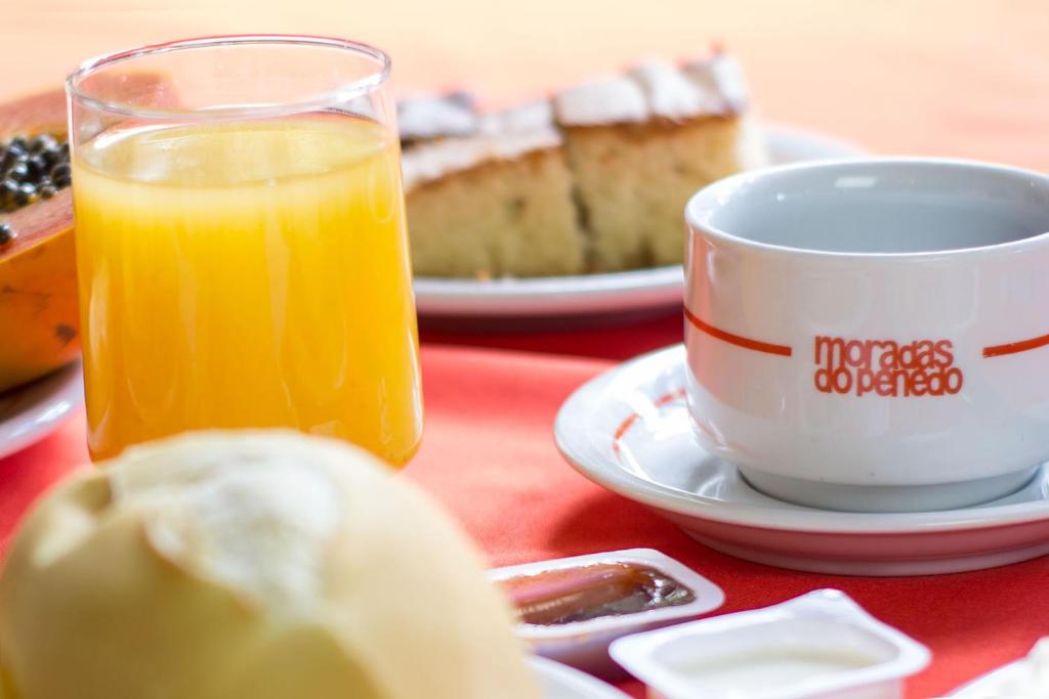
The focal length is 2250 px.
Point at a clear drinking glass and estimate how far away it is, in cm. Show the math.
Pixel: (243, 244)
Edge pixels: (199, 39), (283, 426)
Span in pixels = sqrt((283 - 199)^2 + (426 - 39)^2) = 396 px
True span: about 8.0 cm
Distance from the camera = focal length * true span / span in pixels = 2250 * 8.0 / 396 = 45.5 cm
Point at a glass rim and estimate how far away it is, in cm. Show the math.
Pixel: (245, 110)
Edge pixels: (66, 84), (389, 69)
Span in pixels = sqrt((389 - 66)^2 + (84 - 69)^2) = 323 px
True span: about 6.7 cm
Distance from the camera = focal length * true span / span in pixels = 2250 * 6.7 / 323 = 46.7 cm
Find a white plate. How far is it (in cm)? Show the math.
Pixel: (607, 285)
Edge pixels: (425, 315), (863, 151)
Span in pixels = sqrt((863 - 425)^2 + (315 - 151)^2) = 468 px
True span: about 12.9 cm
Distance from the camera = focal length * true span / span in pixels = 2250 * 12.9 / 468 = 62.0 cm
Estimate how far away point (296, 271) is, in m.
0.454
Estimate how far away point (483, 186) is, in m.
0.678
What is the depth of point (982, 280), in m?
0.449
